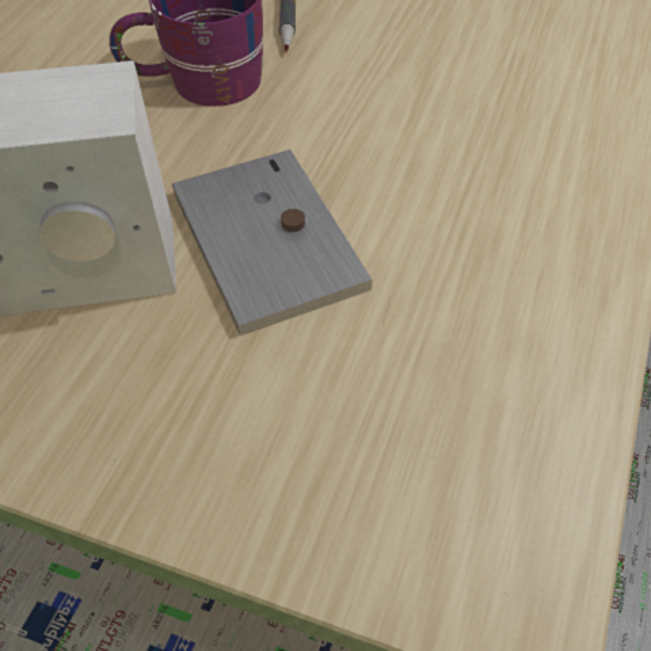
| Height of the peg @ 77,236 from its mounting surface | 0.8 cm |
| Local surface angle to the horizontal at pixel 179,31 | 88° |
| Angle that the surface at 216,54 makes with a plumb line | 4° |
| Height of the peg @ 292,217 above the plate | 0.6 cm |
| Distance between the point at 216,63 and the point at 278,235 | 17.3 cm |
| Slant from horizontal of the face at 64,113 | 0° |
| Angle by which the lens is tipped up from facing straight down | 37° |
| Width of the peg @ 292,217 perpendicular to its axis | 1.8 cm |
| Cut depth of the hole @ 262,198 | 0.4 cm |
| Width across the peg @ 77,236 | 4.4 cm |
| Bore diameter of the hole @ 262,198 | 1.3 cm |
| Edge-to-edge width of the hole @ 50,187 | 0.9 cm |
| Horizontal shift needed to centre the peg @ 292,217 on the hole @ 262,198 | 3.6 cm |
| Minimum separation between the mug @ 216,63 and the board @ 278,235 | 8.6 cm |
